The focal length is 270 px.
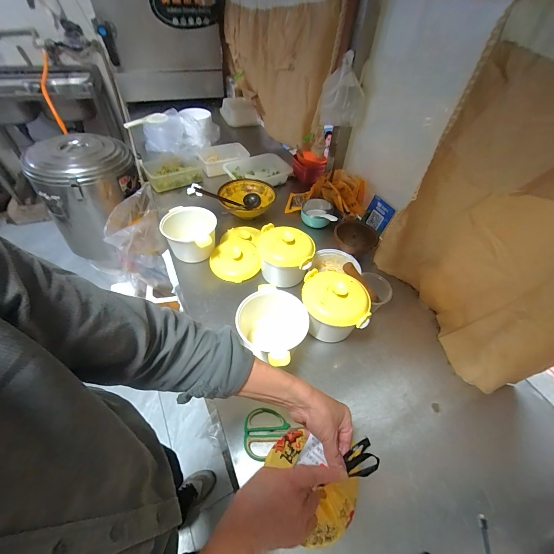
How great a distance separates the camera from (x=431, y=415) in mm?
641

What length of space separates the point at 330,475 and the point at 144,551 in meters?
0.228

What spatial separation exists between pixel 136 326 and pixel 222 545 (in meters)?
0.268

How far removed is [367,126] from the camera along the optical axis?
1.088m

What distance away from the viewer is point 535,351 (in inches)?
21.88

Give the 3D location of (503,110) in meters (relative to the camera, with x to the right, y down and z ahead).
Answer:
(0.469, -0.345, 0.565)

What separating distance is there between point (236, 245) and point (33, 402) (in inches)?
29.14

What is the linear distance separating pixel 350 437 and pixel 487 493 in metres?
0.373

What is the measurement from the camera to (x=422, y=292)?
87.5cm

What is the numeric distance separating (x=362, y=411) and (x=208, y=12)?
2343mm

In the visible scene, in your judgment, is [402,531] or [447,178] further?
[447,178]

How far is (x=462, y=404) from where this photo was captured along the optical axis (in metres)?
0.664

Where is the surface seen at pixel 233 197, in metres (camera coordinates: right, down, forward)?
(-0.182, -0.335, 1.156)

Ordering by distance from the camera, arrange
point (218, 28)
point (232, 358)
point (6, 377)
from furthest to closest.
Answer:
point (218, 28) → point (232, 358) → point (6, 377)

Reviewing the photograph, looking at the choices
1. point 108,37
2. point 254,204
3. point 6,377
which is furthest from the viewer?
point 108,37

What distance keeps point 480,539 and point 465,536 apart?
0.030m

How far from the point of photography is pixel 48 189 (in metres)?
1.185

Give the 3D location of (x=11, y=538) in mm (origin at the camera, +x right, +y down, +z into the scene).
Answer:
(-170, 168, 175)

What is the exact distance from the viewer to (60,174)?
117.3 cm

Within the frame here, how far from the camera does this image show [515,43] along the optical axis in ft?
1.721

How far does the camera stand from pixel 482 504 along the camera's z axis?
1.763 ft

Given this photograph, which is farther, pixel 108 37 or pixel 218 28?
pixel 218 28
